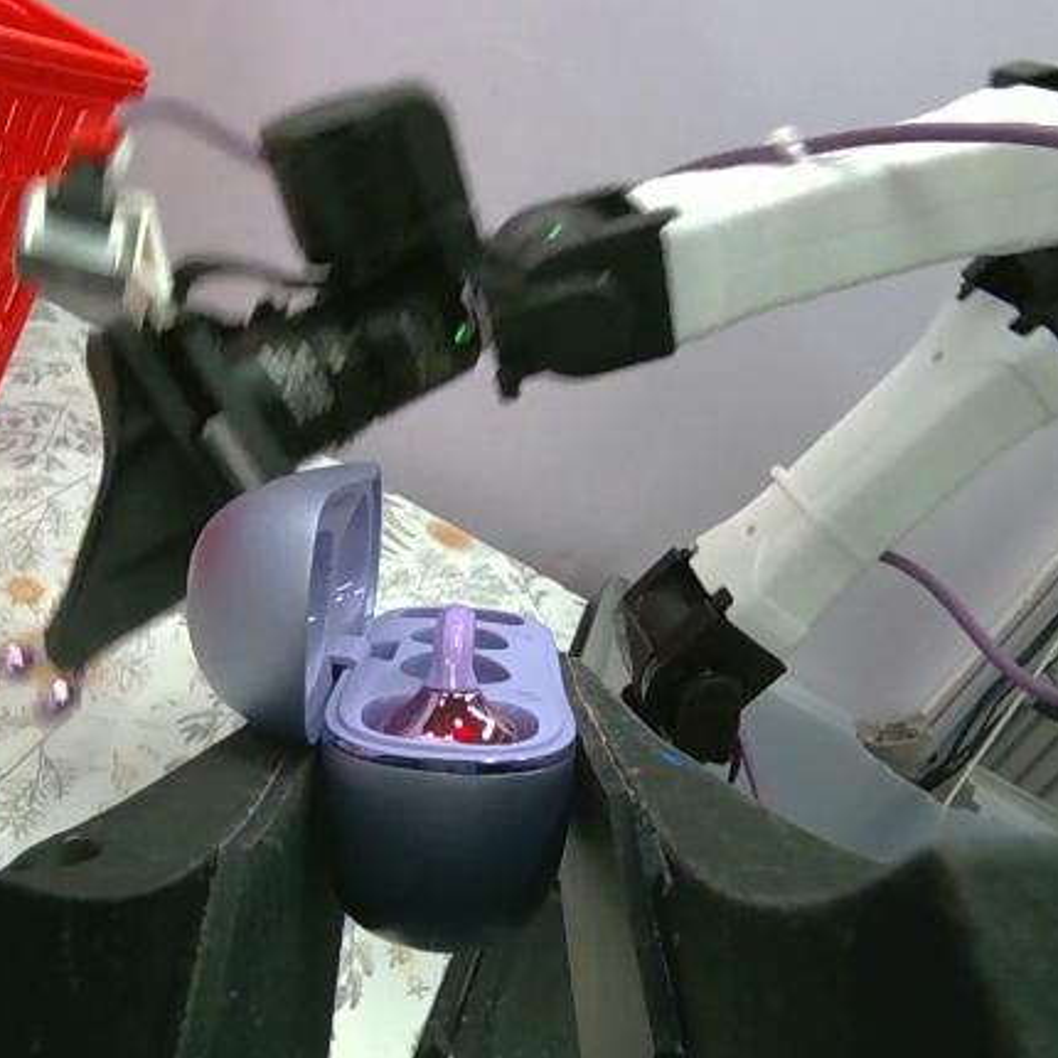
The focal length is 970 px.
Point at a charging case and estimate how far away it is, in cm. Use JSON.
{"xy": [441, 832], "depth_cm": 9.2}
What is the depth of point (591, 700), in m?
0.122
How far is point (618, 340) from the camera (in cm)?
37.4
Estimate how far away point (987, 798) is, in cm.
79.8
